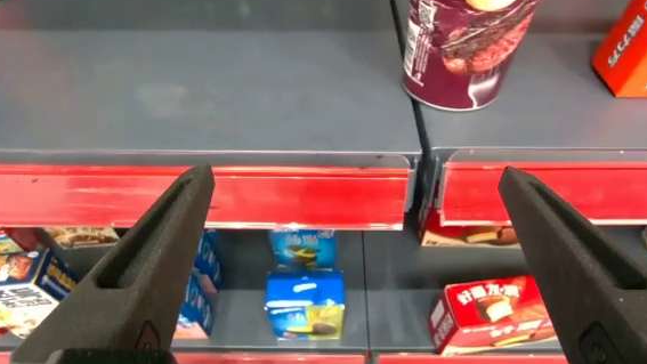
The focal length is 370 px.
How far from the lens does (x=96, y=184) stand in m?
0.230

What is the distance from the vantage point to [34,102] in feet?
0.855

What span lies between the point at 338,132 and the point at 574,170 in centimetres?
14.2

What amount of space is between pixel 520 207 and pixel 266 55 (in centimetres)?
23.6

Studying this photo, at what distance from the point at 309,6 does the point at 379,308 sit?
0.448 meters

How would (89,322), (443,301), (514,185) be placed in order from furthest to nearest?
(443,301)
(514,185)
(89,322)

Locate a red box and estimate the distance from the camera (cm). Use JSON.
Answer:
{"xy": [488, 314], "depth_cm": 46.7}

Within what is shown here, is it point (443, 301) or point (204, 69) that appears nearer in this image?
point (204, 69)

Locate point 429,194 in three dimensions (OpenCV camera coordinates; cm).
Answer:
(6.6, 0.8, 23.2)

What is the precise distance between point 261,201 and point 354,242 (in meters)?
0.447

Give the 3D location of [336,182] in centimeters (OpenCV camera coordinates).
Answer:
(0.7, 0.0, 22.5)

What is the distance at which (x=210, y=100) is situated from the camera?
0.851 feet

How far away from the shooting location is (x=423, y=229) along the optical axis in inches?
24.96

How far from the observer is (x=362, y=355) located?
0.555 meters

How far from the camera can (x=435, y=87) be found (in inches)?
9.30

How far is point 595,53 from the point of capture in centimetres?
28.1

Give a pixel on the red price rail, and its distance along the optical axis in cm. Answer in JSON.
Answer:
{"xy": [312, 194], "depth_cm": 23.0}

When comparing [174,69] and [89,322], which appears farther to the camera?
[174,69]

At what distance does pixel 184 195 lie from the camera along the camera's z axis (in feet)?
0.340
